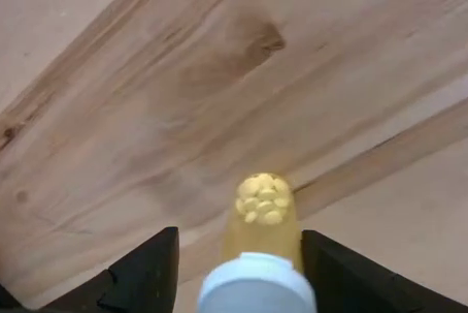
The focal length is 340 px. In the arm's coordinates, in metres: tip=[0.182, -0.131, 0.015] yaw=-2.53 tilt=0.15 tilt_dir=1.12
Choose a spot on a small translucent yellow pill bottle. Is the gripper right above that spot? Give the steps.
Small translucent yellow pill bottle: pixel (260, 232)
Where the gripper would land: (244, 247)
Gap right in the picture: about 0.004 m
Gap up in the picture: about 0.014 m
Picture right, in the arm's axes = (cos(yaw), sin(yaw)) = (cos(-2.53), sin(-2.53)) = (-0.819, -0.574)
Picture up, in the arm's axes = (-sin(yaw), cos(yaw)) = (0.574, -0.819)
Move = gap right * picture right + gap up * picture up = 0.004 * (-0.819, -0.574) + 0.014 * (0.574, -0.819) = (0.005, -0.014) m
New position = tip + move = (0.182, -0.131) + (0.005, -0.014) = (0.187, -0.145) m
Length of the move = sqrt(0.005^2 + (-0.014)^2) = 0.015 m
Lined up (within 0.02 m)? 0.015 < 0.02, so yes
